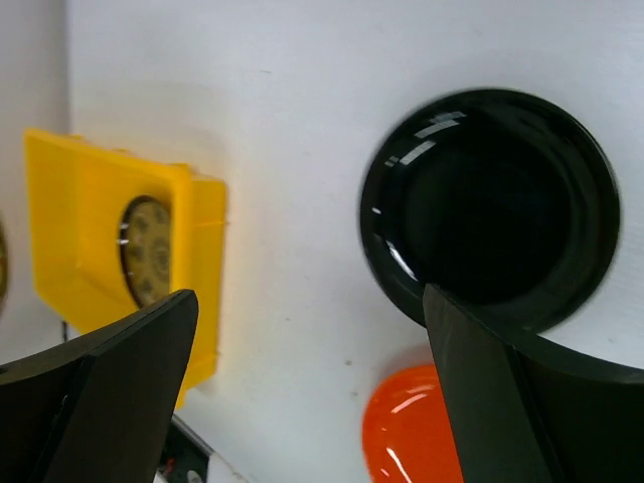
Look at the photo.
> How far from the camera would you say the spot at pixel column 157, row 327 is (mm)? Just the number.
114
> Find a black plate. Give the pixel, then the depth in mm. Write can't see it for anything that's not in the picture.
column 493, row 201, 230 mm
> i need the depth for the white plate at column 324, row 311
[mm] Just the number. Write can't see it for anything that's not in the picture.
can't see it
